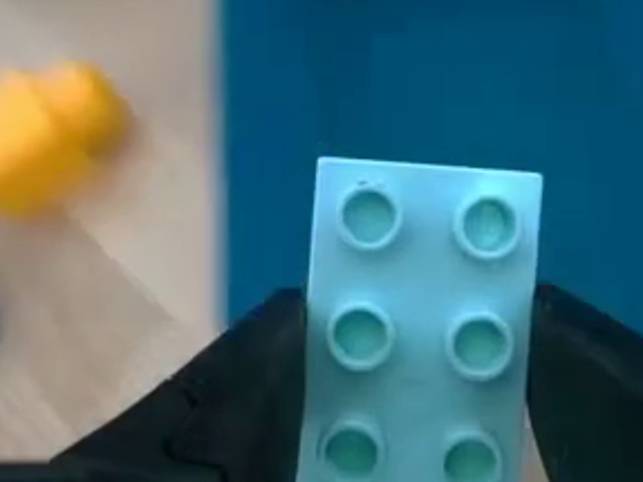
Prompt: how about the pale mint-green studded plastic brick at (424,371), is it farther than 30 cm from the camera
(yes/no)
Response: no

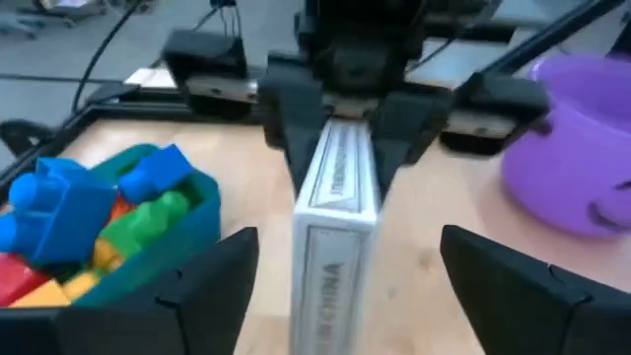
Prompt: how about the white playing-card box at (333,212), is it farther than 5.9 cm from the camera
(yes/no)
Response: yes

